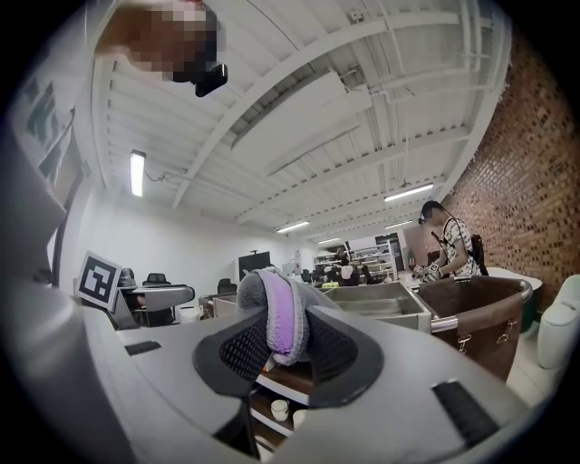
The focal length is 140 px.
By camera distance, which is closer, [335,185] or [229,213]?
[335,185]

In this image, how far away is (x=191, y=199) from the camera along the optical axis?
2.775 meters

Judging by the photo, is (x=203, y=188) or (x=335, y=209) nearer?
(x=203, y=188)

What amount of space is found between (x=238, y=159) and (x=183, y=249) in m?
2.509

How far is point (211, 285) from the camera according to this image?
3.078 metres

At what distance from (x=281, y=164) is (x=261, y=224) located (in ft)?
10.806

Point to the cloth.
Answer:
(278, 314)

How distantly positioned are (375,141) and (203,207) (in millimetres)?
4066

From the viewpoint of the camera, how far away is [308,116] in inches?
44.27

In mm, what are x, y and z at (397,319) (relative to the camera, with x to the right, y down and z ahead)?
(192, 155, 186)

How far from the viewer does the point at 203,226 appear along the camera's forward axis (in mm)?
3255

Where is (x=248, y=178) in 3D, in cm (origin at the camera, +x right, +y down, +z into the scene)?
(-83.9, -107.6, 250.6)

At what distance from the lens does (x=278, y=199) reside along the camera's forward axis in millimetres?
3242

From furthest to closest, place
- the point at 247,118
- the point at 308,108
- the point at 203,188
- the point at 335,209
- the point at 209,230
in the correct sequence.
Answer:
the point at 335,209 → the point at 209,230 → the point at 203,188 → the point at 247,118 → the point at 308,108

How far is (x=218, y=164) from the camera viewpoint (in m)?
1.980

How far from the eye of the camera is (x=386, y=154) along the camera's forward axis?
191.6 cm

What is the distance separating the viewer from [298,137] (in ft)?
4.528

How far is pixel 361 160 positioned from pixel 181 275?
14.468ft
